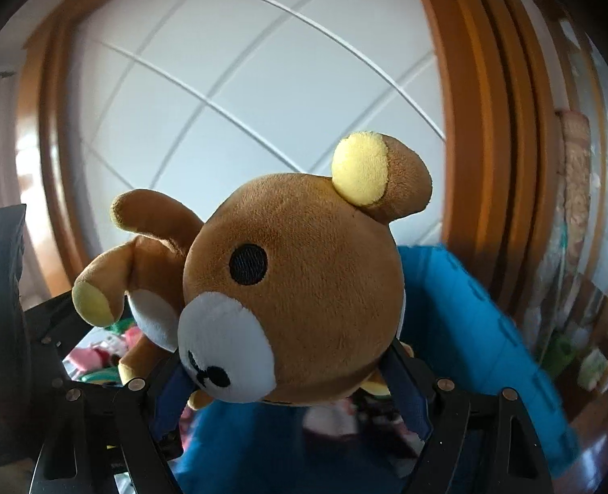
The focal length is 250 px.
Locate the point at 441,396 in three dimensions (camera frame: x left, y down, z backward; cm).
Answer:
(-4.8, 5.0, -6.4)

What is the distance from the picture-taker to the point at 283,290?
0.250 ft

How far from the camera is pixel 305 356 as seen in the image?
0.076 metres

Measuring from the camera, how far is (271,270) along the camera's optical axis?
0.248 feet

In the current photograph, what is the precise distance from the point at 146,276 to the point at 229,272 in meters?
0.055

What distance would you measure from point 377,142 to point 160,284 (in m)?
0.108

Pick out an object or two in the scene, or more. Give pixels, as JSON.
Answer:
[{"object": "blue container", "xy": [477, 312]}]

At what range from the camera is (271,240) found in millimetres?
76

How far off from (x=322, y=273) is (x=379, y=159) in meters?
0.044

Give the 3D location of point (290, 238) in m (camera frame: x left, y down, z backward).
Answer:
(0.004, -0.003, -0.077)

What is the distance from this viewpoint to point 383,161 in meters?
0.079

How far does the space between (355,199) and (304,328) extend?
0.048 meters

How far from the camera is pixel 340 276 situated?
0.261ft

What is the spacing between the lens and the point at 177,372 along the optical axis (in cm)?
7.7

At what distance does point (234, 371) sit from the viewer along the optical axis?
0.073 metres
